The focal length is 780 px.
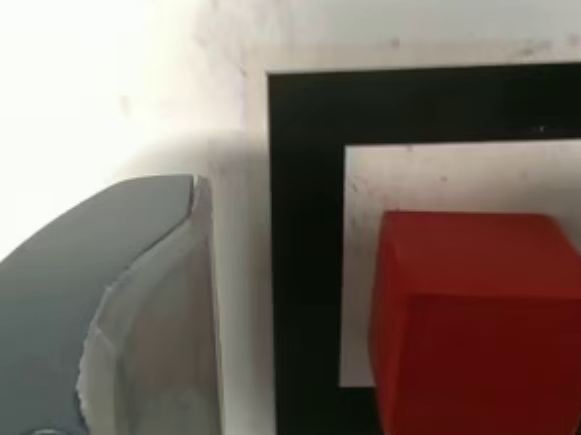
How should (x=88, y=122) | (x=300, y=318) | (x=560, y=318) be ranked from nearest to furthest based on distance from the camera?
(x=560, y=318) → (x=88, y=122) → (x=300, y=318)

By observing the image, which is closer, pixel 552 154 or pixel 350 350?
pixel 552 154

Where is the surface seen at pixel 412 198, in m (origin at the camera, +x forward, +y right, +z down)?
(0.193, 0.029, -0.004)

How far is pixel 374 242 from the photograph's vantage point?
0.650ft

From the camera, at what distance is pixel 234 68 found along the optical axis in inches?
7.02

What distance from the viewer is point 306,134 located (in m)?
0.185

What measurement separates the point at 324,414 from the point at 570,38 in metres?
0.115

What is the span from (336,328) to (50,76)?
0.318 ft

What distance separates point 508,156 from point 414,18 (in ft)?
0.132

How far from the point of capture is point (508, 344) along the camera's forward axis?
0.164 metres

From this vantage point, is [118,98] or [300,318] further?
[300,318]

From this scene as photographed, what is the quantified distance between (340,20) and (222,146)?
39 millimetres

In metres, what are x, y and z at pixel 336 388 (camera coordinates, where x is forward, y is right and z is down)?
(0.217, 0.012, 0.047)

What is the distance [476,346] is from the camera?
164mm

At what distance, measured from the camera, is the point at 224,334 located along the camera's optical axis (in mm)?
209

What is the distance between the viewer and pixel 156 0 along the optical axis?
6.74 inches

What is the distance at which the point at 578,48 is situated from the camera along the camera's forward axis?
179mm

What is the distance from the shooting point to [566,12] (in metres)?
0.176

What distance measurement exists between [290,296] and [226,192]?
0.033 meters

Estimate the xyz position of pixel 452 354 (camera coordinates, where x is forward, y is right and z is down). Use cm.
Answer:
(16.5, 3.3, 2.8)

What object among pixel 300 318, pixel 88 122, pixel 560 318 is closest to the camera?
pixel 560 318

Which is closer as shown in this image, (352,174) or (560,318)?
(560,318)

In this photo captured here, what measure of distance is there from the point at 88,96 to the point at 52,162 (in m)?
0.019
